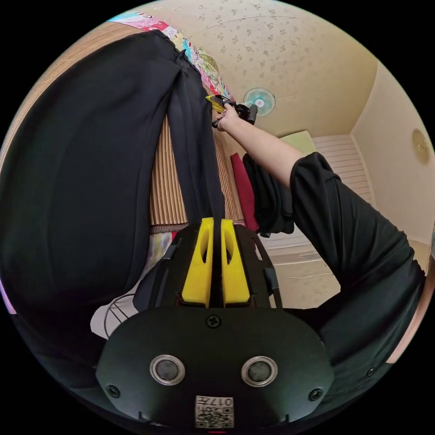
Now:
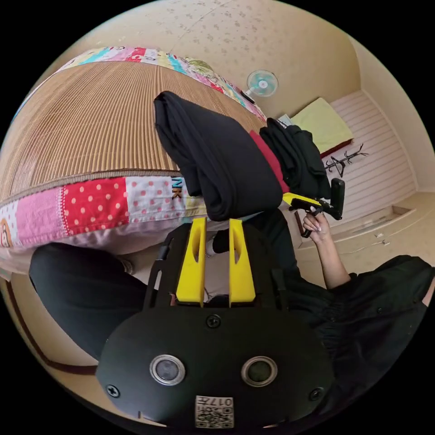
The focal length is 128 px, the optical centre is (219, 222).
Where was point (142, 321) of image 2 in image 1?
on the gripper
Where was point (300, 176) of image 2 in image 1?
[271, 217]
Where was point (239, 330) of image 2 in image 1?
on the gripper
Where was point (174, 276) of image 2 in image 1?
on the gripper
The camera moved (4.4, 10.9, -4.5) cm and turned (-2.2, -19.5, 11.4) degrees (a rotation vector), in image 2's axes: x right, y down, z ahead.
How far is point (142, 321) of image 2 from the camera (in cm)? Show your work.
Same point in image 1: it moves with the camera, so can't triangulate
Depth ~ 4.2 cm
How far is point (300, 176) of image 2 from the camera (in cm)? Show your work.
Same point in image 1: (271, 217)
Lens distortion: too large to triangulate
Depth ~ 54.2 cm
